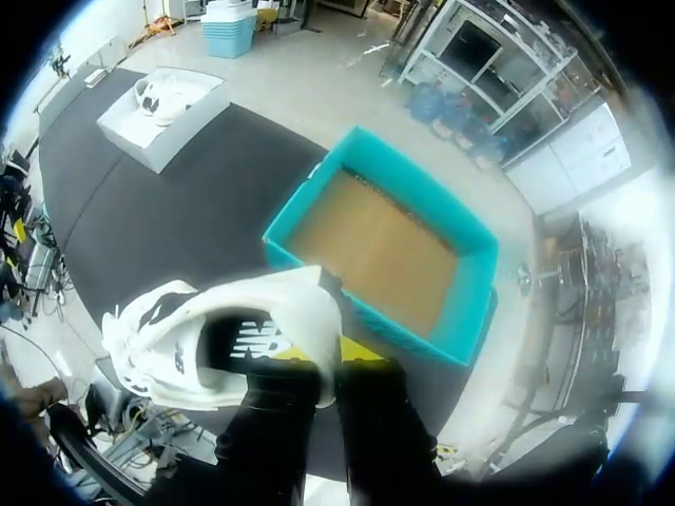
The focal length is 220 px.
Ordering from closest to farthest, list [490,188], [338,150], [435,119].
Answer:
[338,150], [435,119], [490,188]

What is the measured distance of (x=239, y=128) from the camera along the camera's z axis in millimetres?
485

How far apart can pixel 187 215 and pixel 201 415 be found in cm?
43.6

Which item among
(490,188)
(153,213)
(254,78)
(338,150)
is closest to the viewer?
(338,150)

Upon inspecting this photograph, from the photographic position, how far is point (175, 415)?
292mm

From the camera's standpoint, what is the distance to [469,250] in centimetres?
47.7

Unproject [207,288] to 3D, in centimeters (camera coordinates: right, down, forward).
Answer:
(-24.4, 6.5, 38.9)

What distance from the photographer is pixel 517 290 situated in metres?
1.639

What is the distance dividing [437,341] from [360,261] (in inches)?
9.91

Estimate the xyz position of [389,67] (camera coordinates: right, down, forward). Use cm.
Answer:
(74.1, -237.1, 199.7)

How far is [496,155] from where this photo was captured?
1.566 m

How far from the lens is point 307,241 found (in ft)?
1.469

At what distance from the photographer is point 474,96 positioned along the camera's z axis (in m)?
1.500

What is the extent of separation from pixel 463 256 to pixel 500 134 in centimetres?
214.1

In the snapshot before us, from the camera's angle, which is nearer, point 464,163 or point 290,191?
point 290,191

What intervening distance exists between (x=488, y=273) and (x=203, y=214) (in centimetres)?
62.5

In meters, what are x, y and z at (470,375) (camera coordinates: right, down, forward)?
(0.398, 0.343, 0.474)

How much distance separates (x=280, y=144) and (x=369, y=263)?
1.178 feet

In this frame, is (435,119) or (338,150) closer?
(338,150)

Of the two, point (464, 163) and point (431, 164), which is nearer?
point (431, 164)

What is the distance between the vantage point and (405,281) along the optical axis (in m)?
0.483

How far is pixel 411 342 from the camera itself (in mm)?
335

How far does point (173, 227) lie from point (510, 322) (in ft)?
8.018
